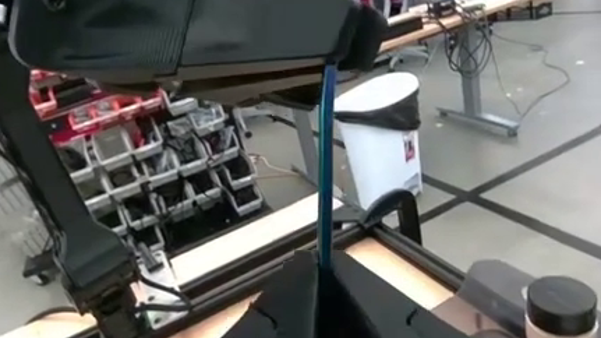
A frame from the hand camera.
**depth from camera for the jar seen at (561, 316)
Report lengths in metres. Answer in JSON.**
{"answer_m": 0.327}

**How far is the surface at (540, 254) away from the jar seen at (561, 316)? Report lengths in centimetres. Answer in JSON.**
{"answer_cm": 170.1}

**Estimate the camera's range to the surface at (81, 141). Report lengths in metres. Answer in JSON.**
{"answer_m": 2.049}

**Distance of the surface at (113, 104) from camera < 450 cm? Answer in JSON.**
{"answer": true}

